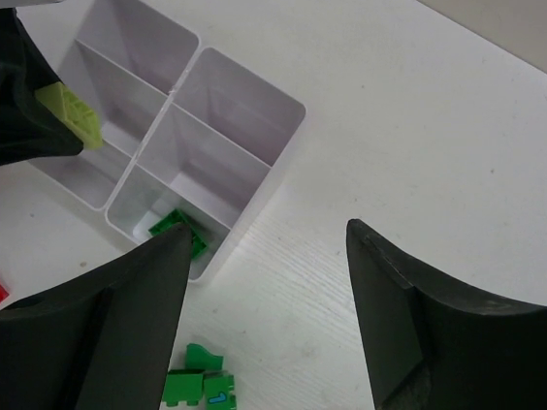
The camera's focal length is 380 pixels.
Give me the fingertip distance to the white tray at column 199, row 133. (in meters)
=> approx 0.180 metres
How far laterally do the gripper fingers have to travel to be aligned with the green lego at column 199, row 359 (meters)?
=> Just about 0.065 metres left.
how far forward along the gripper's pointing direction is the green lego at column 199, row 359 relative to the finger tips
(in meters)
=> 0.010 metres ahead.
